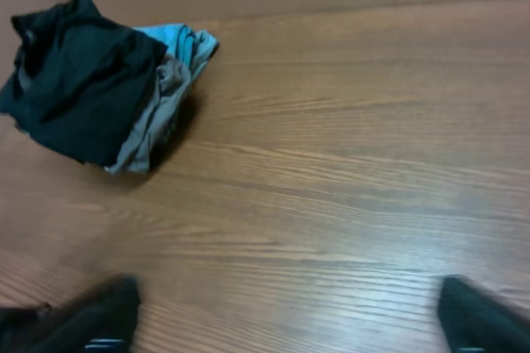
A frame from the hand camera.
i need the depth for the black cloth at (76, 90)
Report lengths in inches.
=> 21.6 in
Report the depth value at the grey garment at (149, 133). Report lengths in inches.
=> 23.6 in
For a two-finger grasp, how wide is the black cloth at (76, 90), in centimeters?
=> 22.2 cm
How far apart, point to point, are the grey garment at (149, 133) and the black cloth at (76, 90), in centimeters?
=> 13.1 cm
